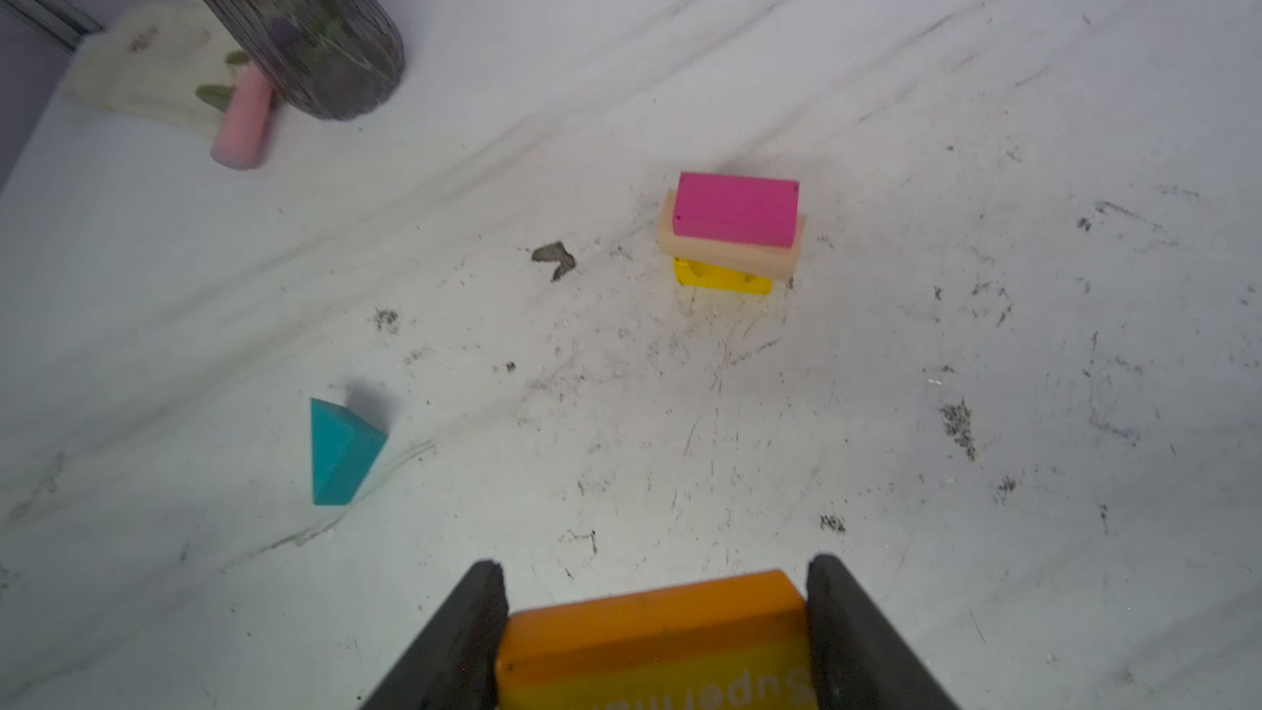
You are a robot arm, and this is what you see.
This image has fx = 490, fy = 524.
Prompt: Tell me how long the magenta slab @ 739,210 is, end to end. Report lengths in cm. Leave out the unit.
Response: 6.0

Prompt: To pick up the magenta slab @ 739,210, how wide is it across? Report lengths in cm. Leave out the unit.
Response: 3.2

Prompt: Depth of the orange printed block @ 681,666 from the viewer? Report lengths in cm. Leave out the unit.
Response: 7.6

Prompt: I want to know how far the magenta slab @ 739,210 is from the camera. Report lengths in cm. Leave out the unit.
Response: 24.2

